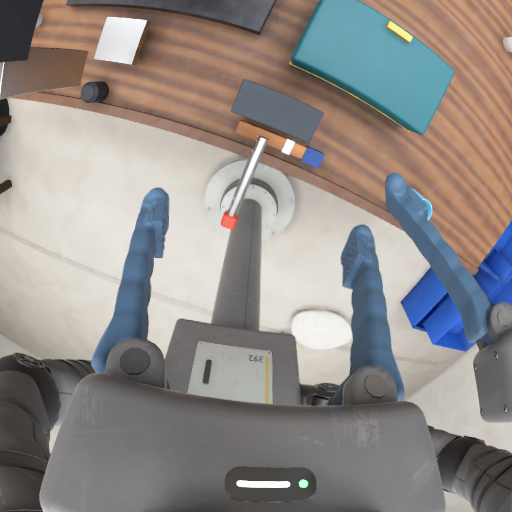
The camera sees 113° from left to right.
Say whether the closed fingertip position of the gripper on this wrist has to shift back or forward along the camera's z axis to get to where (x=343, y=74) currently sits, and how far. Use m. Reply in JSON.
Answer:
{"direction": "forward", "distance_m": 0.233}

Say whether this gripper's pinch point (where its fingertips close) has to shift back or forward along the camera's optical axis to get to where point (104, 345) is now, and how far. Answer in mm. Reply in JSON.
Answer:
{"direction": "back", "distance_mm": 106}

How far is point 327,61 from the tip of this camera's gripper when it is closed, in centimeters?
44.4

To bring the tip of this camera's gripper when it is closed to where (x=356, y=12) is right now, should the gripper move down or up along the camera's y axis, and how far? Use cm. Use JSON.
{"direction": "up", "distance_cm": 46.1}

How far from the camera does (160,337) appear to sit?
7.825ft

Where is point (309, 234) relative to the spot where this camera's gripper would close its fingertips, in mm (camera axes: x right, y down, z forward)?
(347, -119, 1494)

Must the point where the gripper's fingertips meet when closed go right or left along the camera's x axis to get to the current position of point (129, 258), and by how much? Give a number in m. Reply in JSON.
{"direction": "left", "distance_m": 0.059}

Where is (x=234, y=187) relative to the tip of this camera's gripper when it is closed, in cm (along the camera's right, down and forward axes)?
(-11.8, -34.6, 118.2)

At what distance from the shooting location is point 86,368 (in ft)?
1.003

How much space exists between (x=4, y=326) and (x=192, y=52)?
491.7 cm

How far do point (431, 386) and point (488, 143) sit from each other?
388.0cm

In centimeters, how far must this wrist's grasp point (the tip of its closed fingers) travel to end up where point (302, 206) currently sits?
143.8

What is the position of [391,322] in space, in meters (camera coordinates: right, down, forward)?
(1.288, 0.632, 2.180)

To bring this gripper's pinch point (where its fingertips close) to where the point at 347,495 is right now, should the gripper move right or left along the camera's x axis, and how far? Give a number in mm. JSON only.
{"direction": "right", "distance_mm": 17}

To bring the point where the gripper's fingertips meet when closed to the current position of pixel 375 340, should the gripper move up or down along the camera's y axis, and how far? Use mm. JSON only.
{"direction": "down", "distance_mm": 56}

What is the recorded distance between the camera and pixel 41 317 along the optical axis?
2417mm

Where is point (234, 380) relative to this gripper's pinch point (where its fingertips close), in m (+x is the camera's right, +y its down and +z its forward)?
(-0.049, 0.291, 0.340)

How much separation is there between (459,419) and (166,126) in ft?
13.933

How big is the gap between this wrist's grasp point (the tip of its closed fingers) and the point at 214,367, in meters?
0.457

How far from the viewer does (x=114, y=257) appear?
1826 millimetres
